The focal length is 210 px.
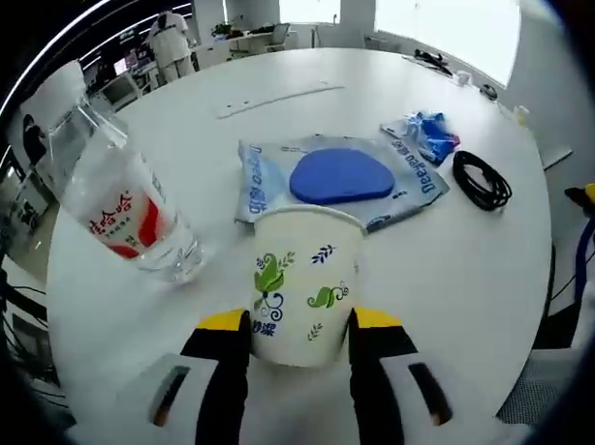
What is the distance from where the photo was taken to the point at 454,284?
14.2cm

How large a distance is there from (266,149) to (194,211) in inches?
4.08

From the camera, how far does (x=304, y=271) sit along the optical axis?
0.090 meters

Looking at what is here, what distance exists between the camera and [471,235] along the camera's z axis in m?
0.169

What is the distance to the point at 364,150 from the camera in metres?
0.225

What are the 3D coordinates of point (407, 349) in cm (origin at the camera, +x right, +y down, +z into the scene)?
(4.5, 5.2, 6.3)

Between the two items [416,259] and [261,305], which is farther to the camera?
[416,259]

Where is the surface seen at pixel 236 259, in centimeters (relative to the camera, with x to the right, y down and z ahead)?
(-5.1, 3.1, 16.5)

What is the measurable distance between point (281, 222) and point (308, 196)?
0.092m

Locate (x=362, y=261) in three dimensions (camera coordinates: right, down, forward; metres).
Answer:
(0.054, 0.033, 0.161)

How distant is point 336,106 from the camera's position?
315 mm

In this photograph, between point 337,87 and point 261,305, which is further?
point 337,87

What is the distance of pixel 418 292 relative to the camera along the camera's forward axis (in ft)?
0.469

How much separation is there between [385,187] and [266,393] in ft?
0.695

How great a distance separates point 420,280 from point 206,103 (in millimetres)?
474

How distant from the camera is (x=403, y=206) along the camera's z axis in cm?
18.1

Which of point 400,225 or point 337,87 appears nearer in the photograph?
point 400,225

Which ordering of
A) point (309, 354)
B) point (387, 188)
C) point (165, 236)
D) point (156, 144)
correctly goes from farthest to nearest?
point (156, 144) > point (387, 188) > point (165, 236) > point (309, 354)

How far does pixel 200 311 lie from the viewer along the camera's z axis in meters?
0.140

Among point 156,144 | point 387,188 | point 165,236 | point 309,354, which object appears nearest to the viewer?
point 309,354

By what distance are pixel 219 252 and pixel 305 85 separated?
40.4 centimetres

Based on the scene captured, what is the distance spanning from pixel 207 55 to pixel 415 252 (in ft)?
10.468

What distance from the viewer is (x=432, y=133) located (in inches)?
10.16
